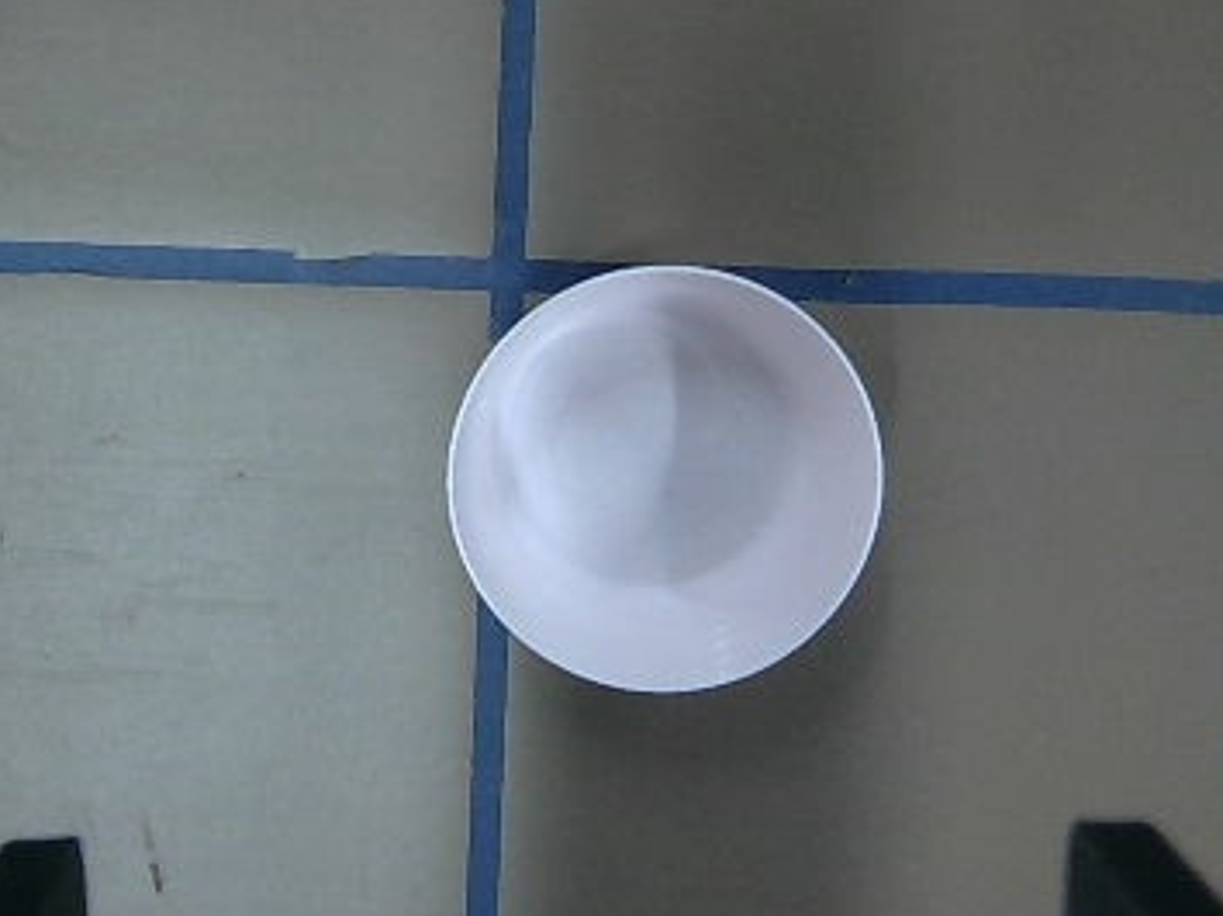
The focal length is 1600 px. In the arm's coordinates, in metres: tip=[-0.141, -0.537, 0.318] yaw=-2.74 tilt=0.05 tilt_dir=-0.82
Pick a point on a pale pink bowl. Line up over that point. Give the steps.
Pale pink bowl: pixel (661, 478)
Where the gripper would land: (510, 413)
Error right in the picture ~ 0.044 m
Error up in the picture ~ -0.021 m
Picture right, in the arm's axes = (cos(yaw), sin(yaw)) = (cos(-2.74), sin(-2.74)) = (-0.920, -0.391)
Picture up, in the arm's axes = (-sin(yaw), cos(yaw)) = (0.391, -0.920)
Move = error right * picture right + error up * picture up = 0.044 * (-0.920, -0.391) + (-0.021) * (0.391, -0.920) = (-0.049, 0.002) m
Target = tip + move = (-0.141, -0.537) + (-0.049, 0.002) = (-0.190, -0.535) m
Distance to move = sqrt((-0.049)**2 + 0.002**2) = 0.049 m
Lined up to begin with (within 0.02 m)? 0.049 >= 0.02, so no
